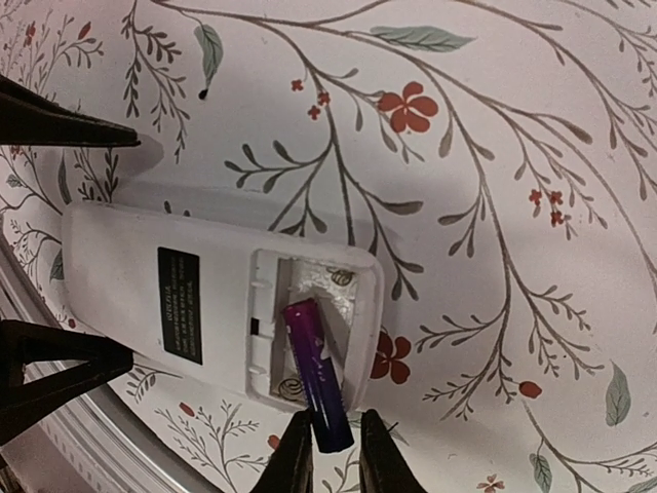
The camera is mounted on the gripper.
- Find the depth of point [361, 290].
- Somewhere near 9.4 cm.
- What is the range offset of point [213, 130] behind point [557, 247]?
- Roughly 2.5 cm.
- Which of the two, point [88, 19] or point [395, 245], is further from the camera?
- Point [88, 19] is deeper.
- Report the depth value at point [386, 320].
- It's about 10.1 cm away.
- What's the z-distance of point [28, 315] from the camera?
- Looks like 17.8 cm.
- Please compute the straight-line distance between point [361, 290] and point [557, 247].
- It's about 5.7 cm.
